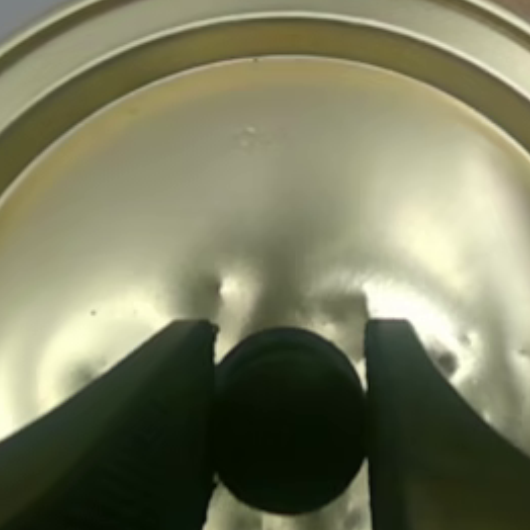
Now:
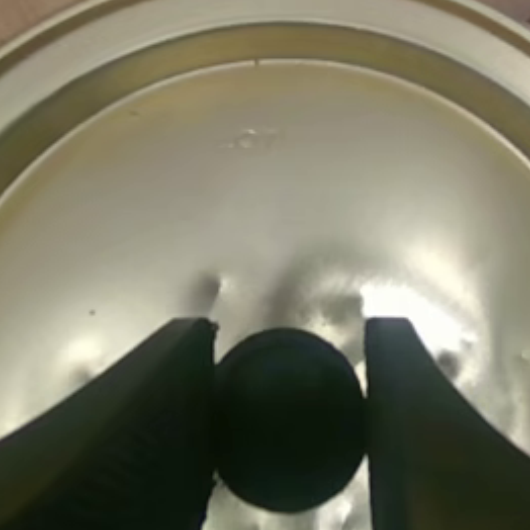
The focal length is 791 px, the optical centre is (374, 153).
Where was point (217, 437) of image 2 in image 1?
on the gripper
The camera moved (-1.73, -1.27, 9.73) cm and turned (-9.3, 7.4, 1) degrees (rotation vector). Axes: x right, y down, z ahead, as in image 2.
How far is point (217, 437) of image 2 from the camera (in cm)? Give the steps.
Same point in image 1: it moves with the camera, so can't triangulate
Depth by eye ≈ 11.9 cm
